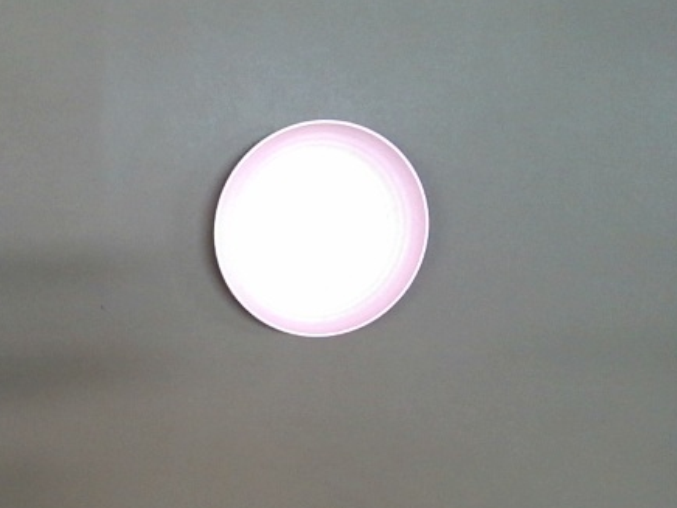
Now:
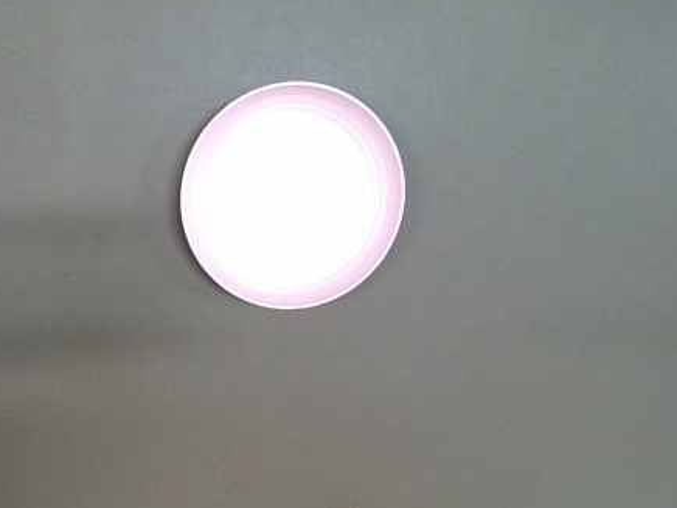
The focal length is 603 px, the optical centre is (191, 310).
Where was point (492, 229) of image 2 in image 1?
[513, 256]
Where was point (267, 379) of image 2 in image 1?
[298, 406]
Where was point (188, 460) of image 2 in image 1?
[221, 488]
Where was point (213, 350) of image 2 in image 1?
[245, 378]
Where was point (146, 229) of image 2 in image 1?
[180, 261]
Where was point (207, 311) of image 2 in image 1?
[238, 340]
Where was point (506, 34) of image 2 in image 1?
[520, 73]
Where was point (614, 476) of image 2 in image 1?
[642, 497]
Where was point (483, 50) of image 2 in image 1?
[498, 88]
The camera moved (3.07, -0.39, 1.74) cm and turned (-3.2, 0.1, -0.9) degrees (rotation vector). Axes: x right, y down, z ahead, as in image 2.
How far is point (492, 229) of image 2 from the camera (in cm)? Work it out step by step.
In image 1: (513, 256)
Lens distortion: small
Without the rotation = (513, 256) rotated by (3.2, -0.1, 0.9) degrees = (515, 227)
Shift in x = 515 - 492 = 23 px
Pixels from centre = 515 - 191 = 324 px
Depth = (focal length * move right - pixels from centre * move ahead) / shift = (603 * 3.07 - 324 * 1.74) / 23 = (1851.21 - 563.76) / 23 = 1287.45 / 23 = 56.0 cm
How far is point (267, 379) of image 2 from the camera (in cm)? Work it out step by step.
In image 1: (298, 406)
Lens distortion: small
Without the rotation = (298, 406) rotated by (3.2, -0.1, 0.9) degrees = (295, 373)
Shift in x = 295 - 267 = 28 px
Pixels from centre = 295 - 191 = 104 px
Depth = (focal length * move right - pixels from centre * move ahead) / shift = (603 * 3.07 - 104 * 1.74) / 28 = (1851.21 - 180.96) / 28 = 1670.25 / 28 = 59.7 cm
